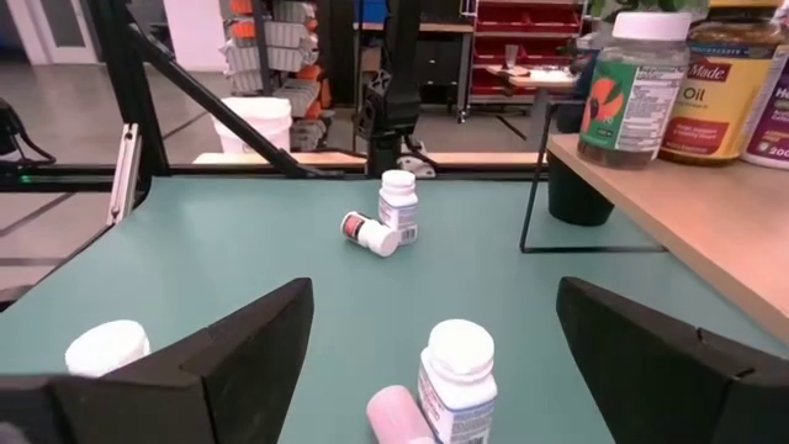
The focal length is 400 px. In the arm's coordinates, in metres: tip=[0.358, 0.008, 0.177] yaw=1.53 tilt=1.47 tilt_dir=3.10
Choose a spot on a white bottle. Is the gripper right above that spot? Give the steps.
White bottle: at (456, 384)
Going straight down, the gripper lands: below the image
Error right in the image ≈ 0.025 m
Error up in the image ≈ 0.079 m
Image right, in the arm's axes = (cos(yaw), sin(yaw)) = (cos(1.53), sin(1.53)) = (0.041, 0.999)
Image up, in the arm's axes = (-sin(yaw), cos(yaw)) = (-0.999, 0.041)
Move = error right · image right + error up · image up = 0.025 · (0.041, 0.999) + 0.079 · (-0.999, 0.041) = (-0.078, 0.028) m
Goal = tip + move = (0.358, 0.008) + (-0.078, 0.028) = (0.280, 0.036) m
Distance to move = √((-0.078)² + 0.028²) = 0.083 m
Lined up (within 0.02 m)? 0.083 ≥ 0.02, so no
